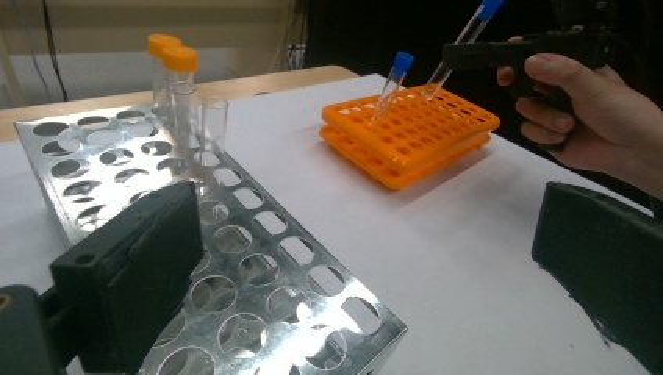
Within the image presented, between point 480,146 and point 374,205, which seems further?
point 480,146

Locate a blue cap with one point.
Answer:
(487, 10)

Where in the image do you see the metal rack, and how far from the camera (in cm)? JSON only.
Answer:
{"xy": [258, 258], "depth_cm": 16.8}

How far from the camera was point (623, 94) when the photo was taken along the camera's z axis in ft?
0.940

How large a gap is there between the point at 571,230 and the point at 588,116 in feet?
0.945

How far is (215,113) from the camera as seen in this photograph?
0.204 metres

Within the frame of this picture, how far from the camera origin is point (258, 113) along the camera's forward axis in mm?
443

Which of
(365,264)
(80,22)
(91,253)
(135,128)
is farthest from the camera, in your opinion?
(80,22)

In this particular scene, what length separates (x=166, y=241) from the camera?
2.90 inches

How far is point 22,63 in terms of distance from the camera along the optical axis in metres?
1.183

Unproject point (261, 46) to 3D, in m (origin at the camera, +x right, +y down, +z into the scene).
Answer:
(-0.362, -0.742, 1.773)

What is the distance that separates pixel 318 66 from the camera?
1.506 meters

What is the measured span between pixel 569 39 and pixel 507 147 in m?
0.249

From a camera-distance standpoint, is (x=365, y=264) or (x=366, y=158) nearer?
(x=365, y=264)

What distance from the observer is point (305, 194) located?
333 mm

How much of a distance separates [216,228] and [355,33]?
1462 millimetres

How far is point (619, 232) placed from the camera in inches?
2.77

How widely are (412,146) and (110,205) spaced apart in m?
0.280

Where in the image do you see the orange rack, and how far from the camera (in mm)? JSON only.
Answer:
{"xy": [410, 136], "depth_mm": 369}

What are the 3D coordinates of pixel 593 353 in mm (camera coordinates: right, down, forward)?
(198, 126, 254)
